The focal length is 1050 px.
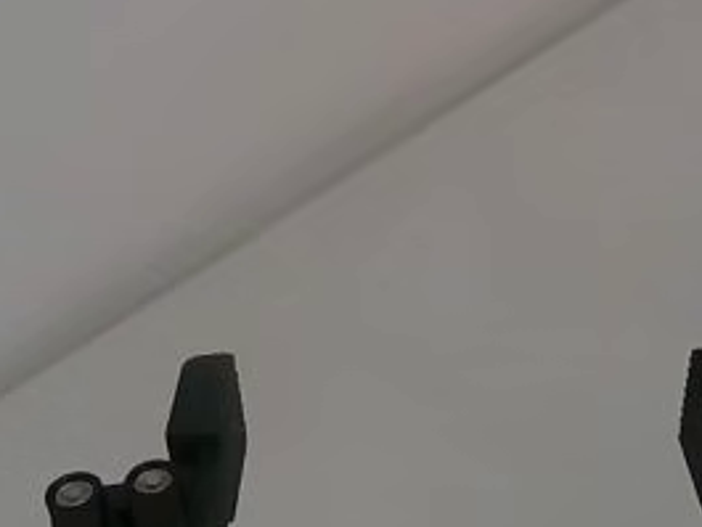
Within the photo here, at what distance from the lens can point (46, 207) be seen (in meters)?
0.35

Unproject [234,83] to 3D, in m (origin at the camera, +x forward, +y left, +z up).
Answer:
(0.375, 0.041, 0.064)

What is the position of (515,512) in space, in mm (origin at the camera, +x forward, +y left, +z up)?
(285, -45, -69)

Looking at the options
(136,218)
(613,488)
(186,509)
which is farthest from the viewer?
(136,218)

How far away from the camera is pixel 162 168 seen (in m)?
0.37

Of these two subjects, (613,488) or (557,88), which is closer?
(613,488)

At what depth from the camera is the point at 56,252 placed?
1.178ft

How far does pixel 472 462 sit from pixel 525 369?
39mm

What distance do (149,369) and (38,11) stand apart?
0.387 ft

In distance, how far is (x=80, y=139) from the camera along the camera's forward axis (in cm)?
34.3

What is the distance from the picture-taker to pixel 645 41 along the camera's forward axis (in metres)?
0.46

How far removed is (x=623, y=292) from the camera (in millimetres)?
343

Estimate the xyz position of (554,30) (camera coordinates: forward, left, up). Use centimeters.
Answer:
(48.5, -9.6, 11.0)

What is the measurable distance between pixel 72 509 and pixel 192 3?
0.24m

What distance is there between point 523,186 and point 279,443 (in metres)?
0.14

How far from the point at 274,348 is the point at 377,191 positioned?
0.08 m

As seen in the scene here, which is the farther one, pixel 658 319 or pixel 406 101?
pixel 406 101

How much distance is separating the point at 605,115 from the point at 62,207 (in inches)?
8.42

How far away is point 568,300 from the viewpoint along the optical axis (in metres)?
0.34

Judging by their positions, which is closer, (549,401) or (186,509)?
(186,509)

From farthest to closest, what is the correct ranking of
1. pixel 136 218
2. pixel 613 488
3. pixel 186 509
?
pixel 136 218
pixel 613 488
pixel 186 509

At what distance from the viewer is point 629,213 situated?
373mm

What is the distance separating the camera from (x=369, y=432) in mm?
313
